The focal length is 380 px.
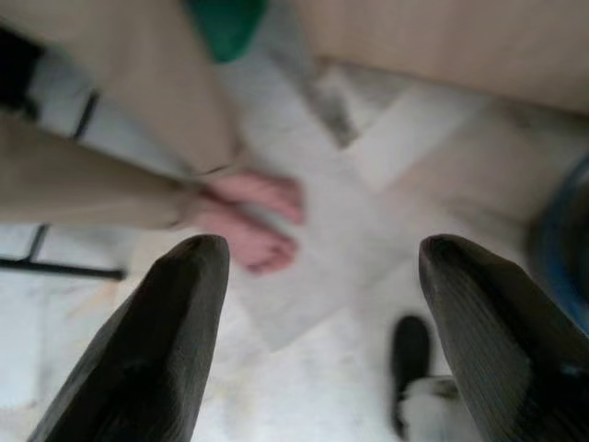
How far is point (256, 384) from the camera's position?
0.67 meters

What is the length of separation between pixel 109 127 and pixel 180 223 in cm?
37.1

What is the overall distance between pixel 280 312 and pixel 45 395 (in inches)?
21.00

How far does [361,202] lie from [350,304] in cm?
18.6

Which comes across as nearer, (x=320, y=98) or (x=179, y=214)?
(x=179, y=214)

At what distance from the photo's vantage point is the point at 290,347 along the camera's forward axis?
0.66 m

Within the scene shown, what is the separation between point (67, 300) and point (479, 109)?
3.180 feet

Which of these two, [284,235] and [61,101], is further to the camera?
[61,101]

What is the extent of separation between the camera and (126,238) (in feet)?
2.55

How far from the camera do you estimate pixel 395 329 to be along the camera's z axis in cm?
63.1

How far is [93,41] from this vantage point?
289mm

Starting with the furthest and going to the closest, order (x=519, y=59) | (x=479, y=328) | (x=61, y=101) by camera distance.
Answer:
(x=61, y=101)
(x=519, y=59)
(x=479, y=328)

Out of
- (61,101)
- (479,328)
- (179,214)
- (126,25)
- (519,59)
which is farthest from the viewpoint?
(61,101)

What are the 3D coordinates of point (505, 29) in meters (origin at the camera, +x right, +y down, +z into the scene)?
(0.256, -0.230, 0.453)

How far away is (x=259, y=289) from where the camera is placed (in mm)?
690

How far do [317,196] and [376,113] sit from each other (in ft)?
0.66

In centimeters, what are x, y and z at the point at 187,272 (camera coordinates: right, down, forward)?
(-2.2, 1.1, 7.4)

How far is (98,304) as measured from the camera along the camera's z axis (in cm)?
77.4

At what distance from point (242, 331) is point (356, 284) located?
0.23 metres

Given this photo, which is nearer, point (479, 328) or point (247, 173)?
point (479, 328)

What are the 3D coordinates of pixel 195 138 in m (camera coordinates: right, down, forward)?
(-0.127, -0.100, 0.469)

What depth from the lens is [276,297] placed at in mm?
682

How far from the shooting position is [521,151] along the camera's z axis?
2.628ft
